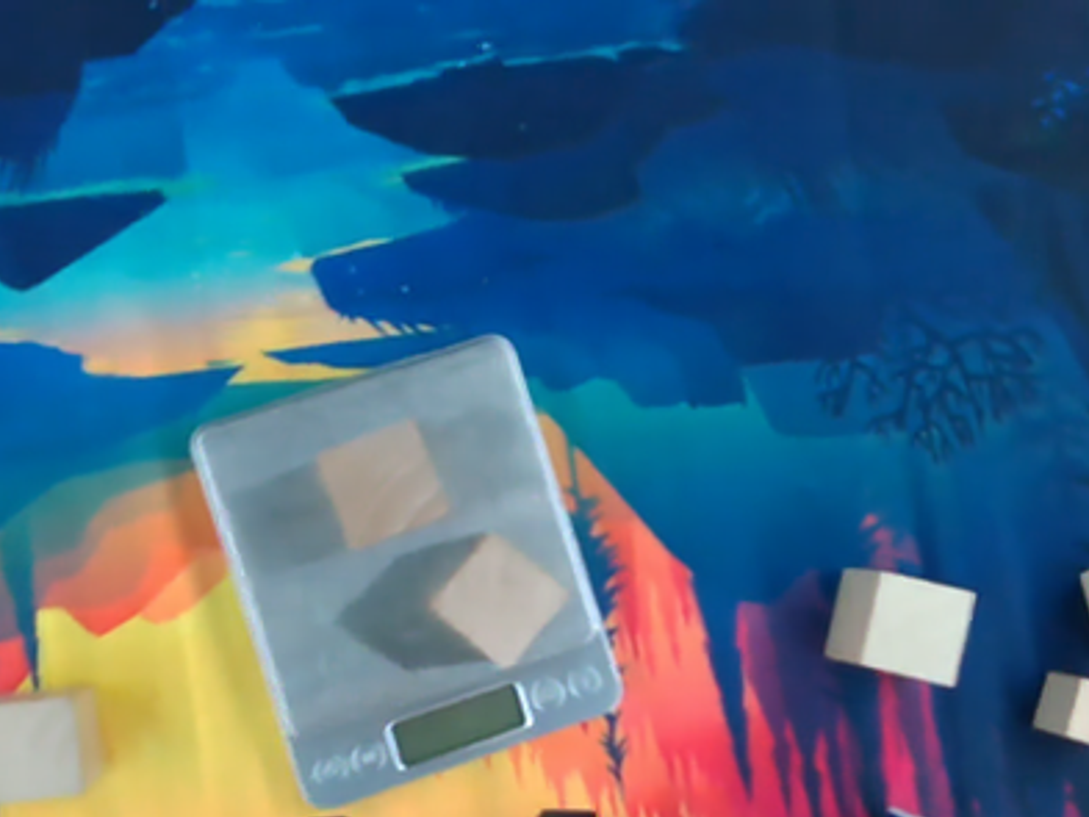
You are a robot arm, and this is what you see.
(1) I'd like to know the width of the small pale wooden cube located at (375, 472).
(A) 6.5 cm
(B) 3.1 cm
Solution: (B) 3.1 cm
